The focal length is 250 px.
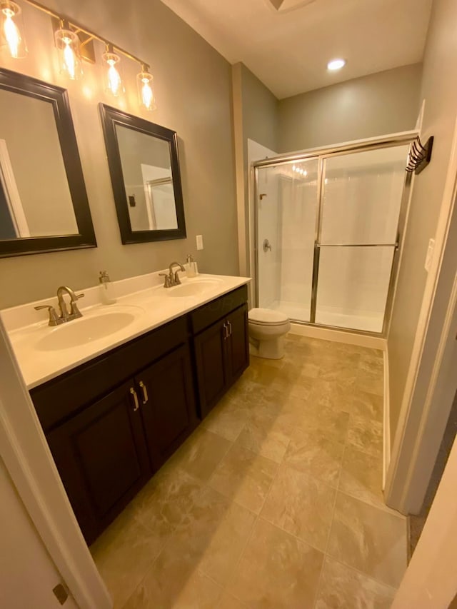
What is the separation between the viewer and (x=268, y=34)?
71.8 inches

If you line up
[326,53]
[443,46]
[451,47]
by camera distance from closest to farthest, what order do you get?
[451,47]
[443,46]
[326,53]

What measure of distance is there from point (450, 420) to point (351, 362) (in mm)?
1131

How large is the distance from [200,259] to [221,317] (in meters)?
0.68

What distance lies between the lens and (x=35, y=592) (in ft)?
1.95

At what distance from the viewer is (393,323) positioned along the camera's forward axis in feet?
6.93

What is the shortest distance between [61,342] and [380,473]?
1.69m

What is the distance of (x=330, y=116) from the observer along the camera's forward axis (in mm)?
2666

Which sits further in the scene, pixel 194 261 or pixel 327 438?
pixel 194 261

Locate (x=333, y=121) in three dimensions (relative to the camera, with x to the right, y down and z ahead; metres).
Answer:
(1.13, -1.96, 2.67)

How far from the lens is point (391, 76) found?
236 centimetres

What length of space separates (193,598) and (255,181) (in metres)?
2.90

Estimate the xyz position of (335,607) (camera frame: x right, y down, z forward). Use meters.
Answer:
(0.37, 1.04, 0.85)

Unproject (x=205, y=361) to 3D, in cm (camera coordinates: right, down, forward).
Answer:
(-14, 34, 150)

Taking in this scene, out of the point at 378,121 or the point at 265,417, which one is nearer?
the point at 265,417

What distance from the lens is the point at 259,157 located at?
2570 mm

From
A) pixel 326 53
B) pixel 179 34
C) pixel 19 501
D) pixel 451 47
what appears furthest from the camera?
pixel 326 53

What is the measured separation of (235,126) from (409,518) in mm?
2890

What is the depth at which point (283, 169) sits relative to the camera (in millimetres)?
2939

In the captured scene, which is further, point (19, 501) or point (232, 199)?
point (232, 199)

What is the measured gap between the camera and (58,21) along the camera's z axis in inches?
42.1

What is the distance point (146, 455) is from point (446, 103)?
1887 millimetres

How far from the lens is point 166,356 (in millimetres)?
1202
